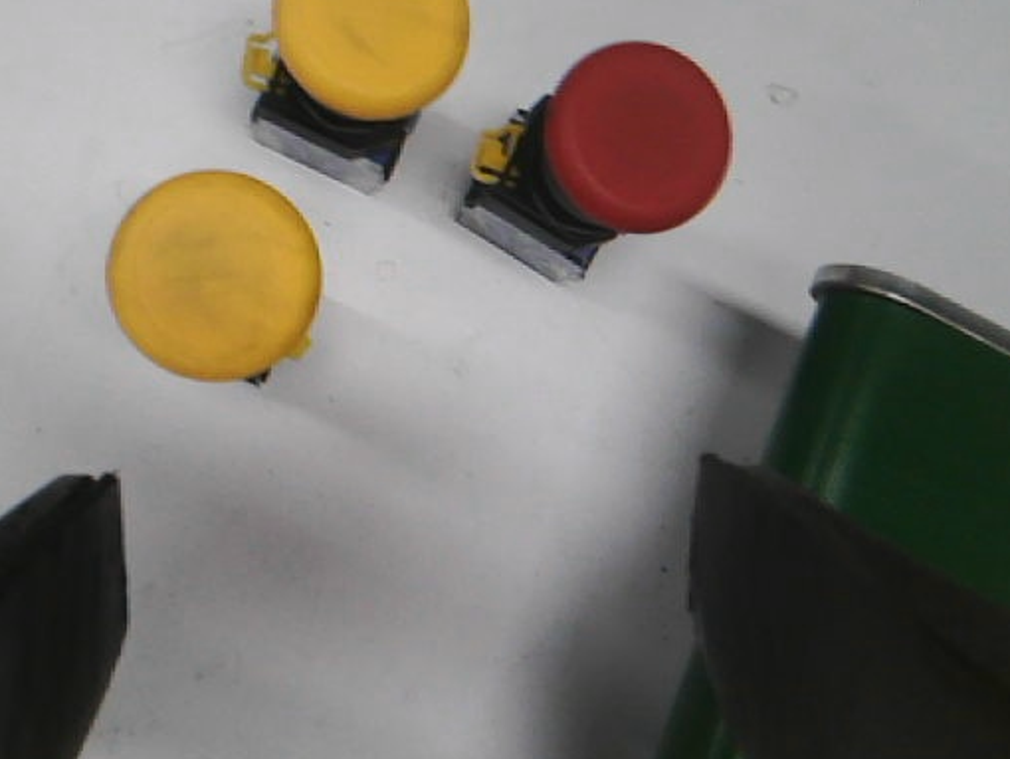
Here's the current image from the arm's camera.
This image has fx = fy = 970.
Measured horizontally, which is nearer the right border of the photo: the red button seen at (636, 115) or the yellow button seen at (214, 270)?
a: the yellow button
b: the red button
b
If I drag the yellow button seen at (214, 270) straight toward the red button seen at (636, 115), which way does it move in the image, right or left?
a: left
b: right
b
Which is safer from a crop that removes the bottom part of the photo, the red button seen at (636, 115) or the yellow button seen at (214, 270)?
a: the red button
b: the yellow button
a
